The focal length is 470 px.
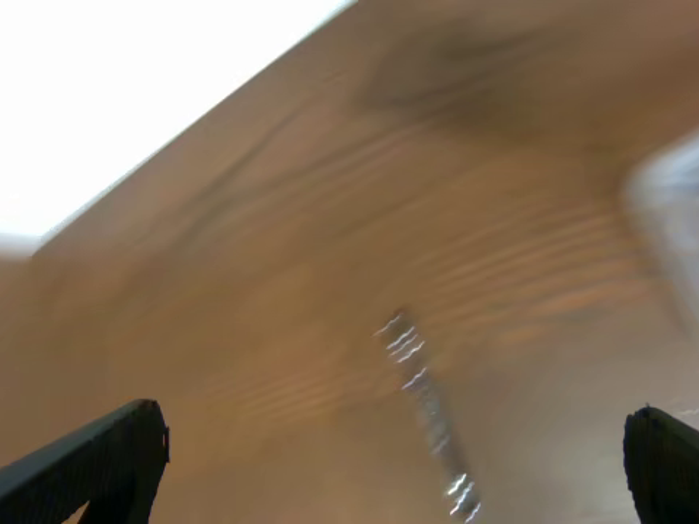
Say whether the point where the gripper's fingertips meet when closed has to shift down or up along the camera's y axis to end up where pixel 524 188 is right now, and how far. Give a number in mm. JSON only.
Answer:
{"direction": "up", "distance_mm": 93}

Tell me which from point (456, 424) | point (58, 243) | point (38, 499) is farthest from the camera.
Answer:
point (58, 243)

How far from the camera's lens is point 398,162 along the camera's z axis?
1.402 feet

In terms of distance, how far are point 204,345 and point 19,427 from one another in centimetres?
33.1

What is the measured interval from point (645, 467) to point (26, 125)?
23.25 inches

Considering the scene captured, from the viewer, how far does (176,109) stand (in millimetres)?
534

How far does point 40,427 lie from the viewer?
649 millimetres

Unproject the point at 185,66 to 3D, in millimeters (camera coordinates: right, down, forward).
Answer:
(-158, -191, 477)

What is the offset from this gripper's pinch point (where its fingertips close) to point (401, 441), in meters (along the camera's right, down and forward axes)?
(0.037, 0.121, 0.310)

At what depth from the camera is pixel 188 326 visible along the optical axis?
543 mm

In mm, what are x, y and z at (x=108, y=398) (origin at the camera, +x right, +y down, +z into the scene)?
(-290, 165, 602)

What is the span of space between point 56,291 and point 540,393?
62.9 cm

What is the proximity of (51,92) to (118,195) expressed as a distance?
0.566 feet

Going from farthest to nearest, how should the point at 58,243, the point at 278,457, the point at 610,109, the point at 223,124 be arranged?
the point at 58,243 > the point at 223,124 > the point at 278,457 > the point at 610,109

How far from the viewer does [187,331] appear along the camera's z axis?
0.54m

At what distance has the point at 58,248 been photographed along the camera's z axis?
677 millimetres

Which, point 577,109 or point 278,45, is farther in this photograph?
point 278,45

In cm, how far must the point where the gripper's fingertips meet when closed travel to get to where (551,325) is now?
29.5

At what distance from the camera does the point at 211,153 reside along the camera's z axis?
54.6 cm

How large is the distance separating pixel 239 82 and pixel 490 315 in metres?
0.36

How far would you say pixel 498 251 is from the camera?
0.38 meters

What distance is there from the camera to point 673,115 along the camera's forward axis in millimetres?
318

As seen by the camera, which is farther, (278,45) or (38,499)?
(278,45)

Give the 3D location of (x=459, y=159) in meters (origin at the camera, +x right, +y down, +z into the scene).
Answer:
(0.095, -0.088, 0.398)

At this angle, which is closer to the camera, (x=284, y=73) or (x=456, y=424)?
(x=456, y=424)

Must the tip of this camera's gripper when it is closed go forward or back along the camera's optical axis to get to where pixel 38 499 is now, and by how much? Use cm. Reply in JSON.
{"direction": "back", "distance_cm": 2.6}

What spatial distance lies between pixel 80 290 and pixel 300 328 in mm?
350
